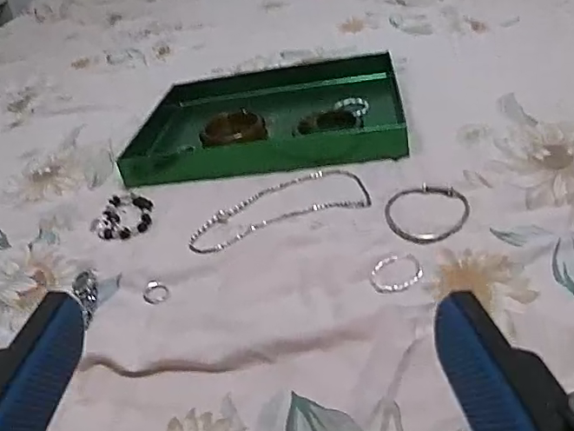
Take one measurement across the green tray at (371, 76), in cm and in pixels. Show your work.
True span ≈ 31.1 cm
Opposite edges: (136, 135), (402, 104)
Span in the image = √((402 - 136)² + (135 - 104)²) = 268 px
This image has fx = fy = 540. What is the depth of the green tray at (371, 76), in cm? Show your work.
Distance from the camera = focal length × true span / span in the image = 540 × 31.1 / 268 = 62.7 cm
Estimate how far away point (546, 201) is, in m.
0.381
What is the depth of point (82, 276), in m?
0.432
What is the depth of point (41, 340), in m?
0.091
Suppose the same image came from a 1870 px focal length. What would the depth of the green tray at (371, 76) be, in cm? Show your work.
Distance from the camera = focal length × true span / span in the image = 1870 × 31.1 / 268 = 217.0 cm
